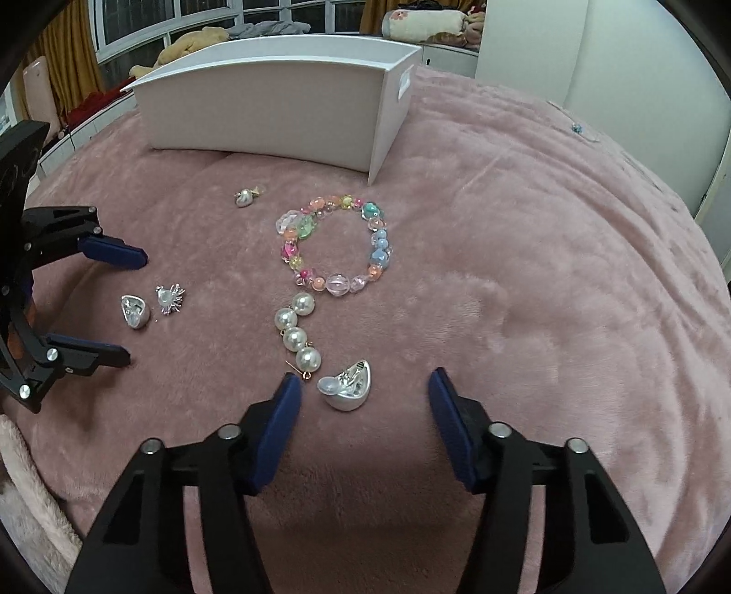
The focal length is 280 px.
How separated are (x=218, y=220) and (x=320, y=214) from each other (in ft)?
0.243

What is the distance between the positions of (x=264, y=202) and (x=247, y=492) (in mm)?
180

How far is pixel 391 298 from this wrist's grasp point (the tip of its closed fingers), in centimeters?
4.3

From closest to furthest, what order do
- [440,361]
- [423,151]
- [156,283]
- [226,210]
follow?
[440,361]
[156,283]
[226,210]
[423,151]

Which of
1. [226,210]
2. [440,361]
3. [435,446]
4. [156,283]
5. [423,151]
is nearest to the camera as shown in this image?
[435,446]

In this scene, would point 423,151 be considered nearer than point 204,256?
No

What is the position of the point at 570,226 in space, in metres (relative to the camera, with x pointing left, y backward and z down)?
(-0.162, -0.172, -0.061)

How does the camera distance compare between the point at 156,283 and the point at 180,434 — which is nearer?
the point at 180,434

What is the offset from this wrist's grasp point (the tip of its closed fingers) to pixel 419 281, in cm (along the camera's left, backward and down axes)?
(-2.8, -1.8, -4.8)

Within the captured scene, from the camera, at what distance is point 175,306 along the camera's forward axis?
0.137m

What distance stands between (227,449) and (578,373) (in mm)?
155

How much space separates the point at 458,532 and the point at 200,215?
24.3cm

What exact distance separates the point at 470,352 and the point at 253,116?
23.6cm

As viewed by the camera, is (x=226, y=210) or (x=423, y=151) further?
(x=423, y=151)

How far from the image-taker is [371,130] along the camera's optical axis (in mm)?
178

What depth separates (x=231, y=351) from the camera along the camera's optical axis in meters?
0.126

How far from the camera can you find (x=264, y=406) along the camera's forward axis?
0.303 ft

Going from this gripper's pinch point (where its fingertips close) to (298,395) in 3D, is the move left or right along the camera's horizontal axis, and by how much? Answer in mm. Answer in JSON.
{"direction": "left", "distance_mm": 29}

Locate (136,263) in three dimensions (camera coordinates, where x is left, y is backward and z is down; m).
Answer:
(0.161, -0.148, -0.028)

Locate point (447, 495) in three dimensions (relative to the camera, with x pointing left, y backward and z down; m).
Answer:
(-0.032, -0.089, 0.076)

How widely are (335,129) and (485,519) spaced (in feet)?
0.771

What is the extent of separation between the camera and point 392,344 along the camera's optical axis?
0.421 feet

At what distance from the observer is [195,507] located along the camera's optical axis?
0.084m

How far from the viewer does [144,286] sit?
144 mm

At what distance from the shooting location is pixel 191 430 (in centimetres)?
10.4

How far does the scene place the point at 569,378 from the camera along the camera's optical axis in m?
0.109

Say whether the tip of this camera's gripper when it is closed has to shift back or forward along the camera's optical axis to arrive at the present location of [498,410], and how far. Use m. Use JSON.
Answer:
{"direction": "back", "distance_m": 0.023}
